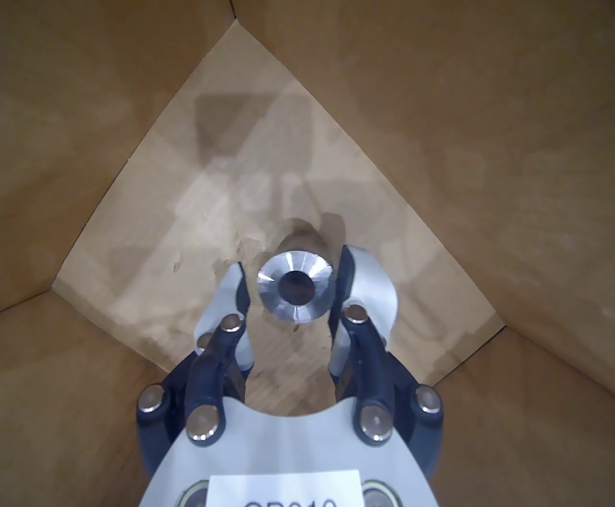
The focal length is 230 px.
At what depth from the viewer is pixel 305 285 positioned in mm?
109

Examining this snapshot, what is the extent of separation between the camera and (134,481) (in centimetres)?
11.8

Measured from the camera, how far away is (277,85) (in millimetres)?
144

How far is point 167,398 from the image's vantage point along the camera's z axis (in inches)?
2.90

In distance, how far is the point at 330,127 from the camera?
15.2 cm

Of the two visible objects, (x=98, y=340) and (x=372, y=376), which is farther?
(x=98, y=340)

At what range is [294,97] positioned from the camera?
0.147 meters

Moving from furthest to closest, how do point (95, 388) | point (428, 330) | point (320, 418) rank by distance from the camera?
point (428, 330), point (95, 388), point (320, 418)

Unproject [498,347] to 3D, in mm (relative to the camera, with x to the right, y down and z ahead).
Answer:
(163, 80, 189)

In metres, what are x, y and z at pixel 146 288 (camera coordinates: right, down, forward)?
(-0.119, 0.027, 0.170)

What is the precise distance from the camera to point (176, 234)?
16.5 centimetres

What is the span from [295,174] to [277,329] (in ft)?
0.391

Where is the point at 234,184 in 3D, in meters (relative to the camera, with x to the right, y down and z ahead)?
(-0.050, -0.047, 0.161)

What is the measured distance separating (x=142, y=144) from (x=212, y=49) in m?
0.074

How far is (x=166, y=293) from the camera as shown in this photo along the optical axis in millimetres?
173

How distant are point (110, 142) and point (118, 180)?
0.035 m

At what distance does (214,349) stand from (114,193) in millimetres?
142

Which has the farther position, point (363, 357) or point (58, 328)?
point (58, 328)

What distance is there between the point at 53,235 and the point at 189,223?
79 mm

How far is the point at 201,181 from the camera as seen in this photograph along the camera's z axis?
15.7cm

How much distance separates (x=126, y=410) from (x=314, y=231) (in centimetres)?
17.2

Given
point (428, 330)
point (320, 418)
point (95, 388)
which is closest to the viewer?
point (320, 418)

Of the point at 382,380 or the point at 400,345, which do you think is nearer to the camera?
the point at 382,380
